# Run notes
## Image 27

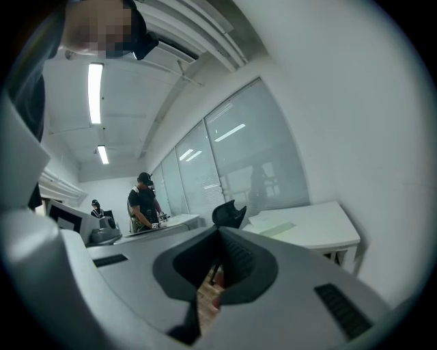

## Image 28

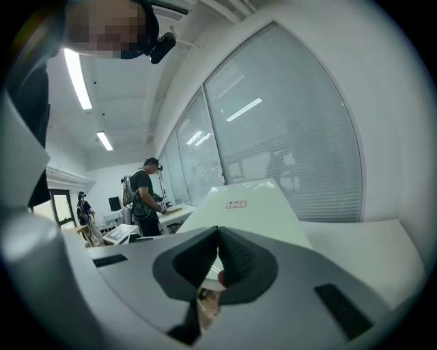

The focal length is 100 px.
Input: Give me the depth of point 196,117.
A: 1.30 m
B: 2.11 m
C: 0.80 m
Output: A
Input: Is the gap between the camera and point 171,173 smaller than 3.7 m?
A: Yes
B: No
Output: A
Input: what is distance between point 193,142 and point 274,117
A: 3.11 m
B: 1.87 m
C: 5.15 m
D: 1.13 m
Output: D
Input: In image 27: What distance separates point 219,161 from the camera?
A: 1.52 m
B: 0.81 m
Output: A
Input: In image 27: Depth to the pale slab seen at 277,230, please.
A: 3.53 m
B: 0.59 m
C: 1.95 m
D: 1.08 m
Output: B
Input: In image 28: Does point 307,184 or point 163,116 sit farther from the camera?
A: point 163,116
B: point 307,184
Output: A
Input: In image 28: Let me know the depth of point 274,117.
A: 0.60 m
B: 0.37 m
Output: A
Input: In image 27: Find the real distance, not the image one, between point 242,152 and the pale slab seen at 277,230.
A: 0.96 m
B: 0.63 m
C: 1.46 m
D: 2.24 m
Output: A
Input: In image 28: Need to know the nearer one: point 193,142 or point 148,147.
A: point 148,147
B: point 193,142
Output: B
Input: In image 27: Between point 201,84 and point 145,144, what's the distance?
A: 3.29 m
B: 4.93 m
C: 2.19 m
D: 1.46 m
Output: A
